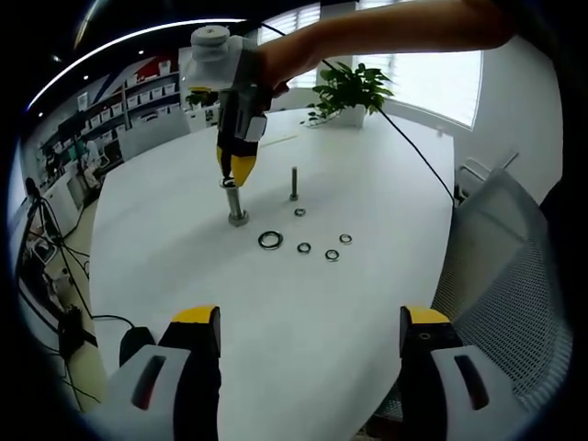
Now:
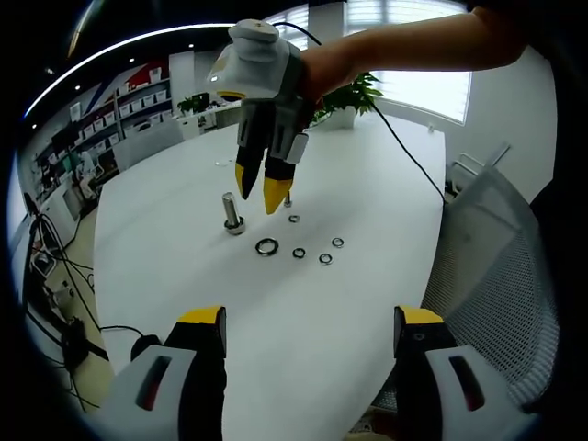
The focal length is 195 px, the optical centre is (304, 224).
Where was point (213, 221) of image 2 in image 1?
[216, 213]
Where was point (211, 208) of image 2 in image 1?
[215, 200]
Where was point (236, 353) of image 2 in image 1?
[232, 351]
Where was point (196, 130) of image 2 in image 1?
[203, 123]
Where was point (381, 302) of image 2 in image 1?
[387, 302]
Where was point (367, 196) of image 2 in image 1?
[375, 193]
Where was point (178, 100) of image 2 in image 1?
[186, 94]
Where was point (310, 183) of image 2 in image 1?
[318, 177]
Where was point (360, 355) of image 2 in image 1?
[365, 358]
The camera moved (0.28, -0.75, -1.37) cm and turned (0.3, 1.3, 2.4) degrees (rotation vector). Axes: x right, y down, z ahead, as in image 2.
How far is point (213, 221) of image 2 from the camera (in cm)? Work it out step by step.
In image 1: (216, 213)
Lens distortion: too large to triangulate
Depth by eye ≈ 32.3 cm
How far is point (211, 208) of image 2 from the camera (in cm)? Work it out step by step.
In image 1: (215, 200)
Lens distortion: too large to triangulate
Depth by eye ≈ 35.7 cm
